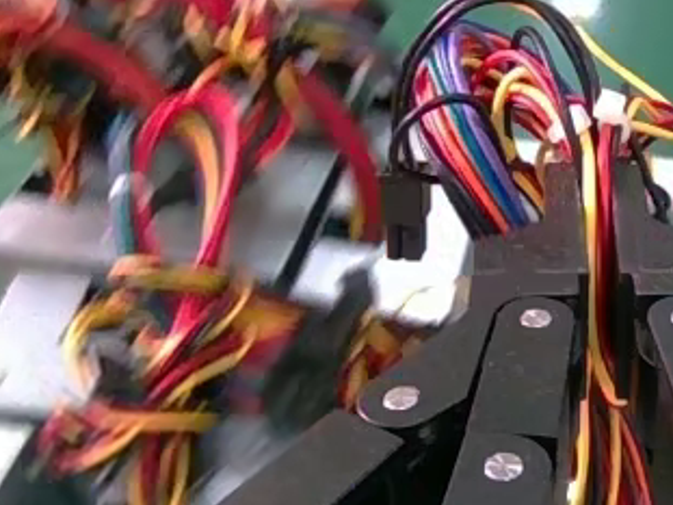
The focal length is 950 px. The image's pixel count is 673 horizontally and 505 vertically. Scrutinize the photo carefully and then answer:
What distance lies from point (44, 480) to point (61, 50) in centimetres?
16.4

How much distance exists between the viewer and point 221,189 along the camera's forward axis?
1.247ft

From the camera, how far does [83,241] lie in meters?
0.424

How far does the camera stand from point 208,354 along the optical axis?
372 millimetres

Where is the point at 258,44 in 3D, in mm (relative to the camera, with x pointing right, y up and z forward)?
(-30, 85, 392)

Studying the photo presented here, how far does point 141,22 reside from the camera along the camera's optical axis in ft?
1.386

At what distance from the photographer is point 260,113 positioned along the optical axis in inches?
15.64

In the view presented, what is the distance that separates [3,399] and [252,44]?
0.539ft

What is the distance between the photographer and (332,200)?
16.34 inches

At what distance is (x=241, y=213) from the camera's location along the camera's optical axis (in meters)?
0.397

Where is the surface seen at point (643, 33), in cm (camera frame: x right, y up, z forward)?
(72.4, 51.8, 212.6)

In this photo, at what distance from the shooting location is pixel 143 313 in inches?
14.80

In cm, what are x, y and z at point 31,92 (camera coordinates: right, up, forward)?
(-12.2, 6.6, 41.4)

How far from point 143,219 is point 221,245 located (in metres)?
0.035

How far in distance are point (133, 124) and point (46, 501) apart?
148 mm

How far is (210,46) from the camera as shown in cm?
39.8
